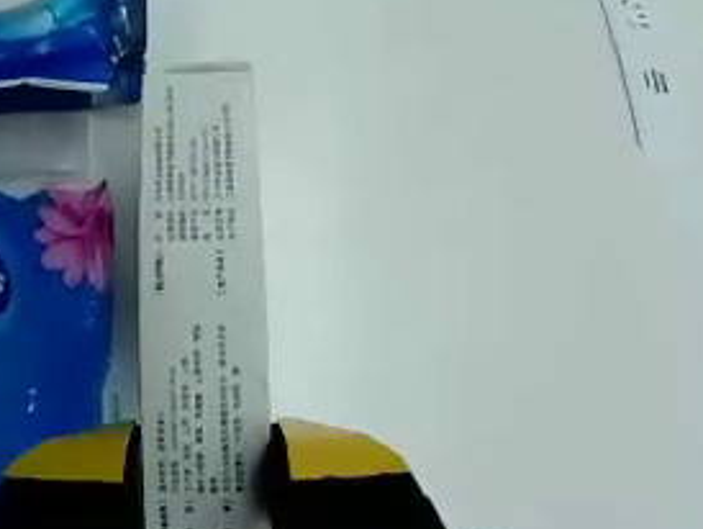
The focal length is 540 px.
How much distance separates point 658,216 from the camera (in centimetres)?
26.7

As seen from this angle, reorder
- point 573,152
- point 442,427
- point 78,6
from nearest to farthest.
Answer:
point 78,6
point 442,427
point 573,152

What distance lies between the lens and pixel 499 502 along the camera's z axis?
0.222 m

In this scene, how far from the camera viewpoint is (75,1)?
5.37 inches

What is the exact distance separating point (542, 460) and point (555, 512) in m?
0.033

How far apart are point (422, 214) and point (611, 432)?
0.158 metres

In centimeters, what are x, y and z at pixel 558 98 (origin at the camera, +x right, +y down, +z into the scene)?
(10.4, -7.5, 24.3)

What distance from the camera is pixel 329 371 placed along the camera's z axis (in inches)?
7.69

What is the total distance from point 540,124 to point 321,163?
0.365 feet

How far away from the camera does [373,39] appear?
8.23 inches

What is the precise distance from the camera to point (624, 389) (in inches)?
9.90

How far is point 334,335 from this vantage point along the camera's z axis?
0.197 meters

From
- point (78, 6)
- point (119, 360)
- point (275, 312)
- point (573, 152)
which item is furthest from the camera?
point (573, 152)

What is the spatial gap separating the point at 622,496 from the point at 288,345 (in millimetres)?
213

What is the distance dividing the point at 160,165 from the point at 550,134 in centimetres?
18.8

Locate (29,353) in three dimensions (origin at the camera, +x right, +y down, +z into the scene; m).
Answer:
(-0.078, 0.024, 0.116)

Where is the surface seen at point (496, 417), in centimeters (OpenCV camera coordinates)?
(6.4, 6.5, 22.1)

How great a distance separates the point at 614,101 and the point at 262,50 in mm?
191

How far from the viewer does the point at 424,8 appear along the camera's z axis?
22.0 cm

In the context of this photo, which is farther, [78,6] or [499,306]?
[499,306]

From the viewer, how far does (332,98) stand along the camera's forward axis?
20.1 centimetres

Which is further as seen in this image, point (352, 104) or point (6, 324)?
point (352, 104)
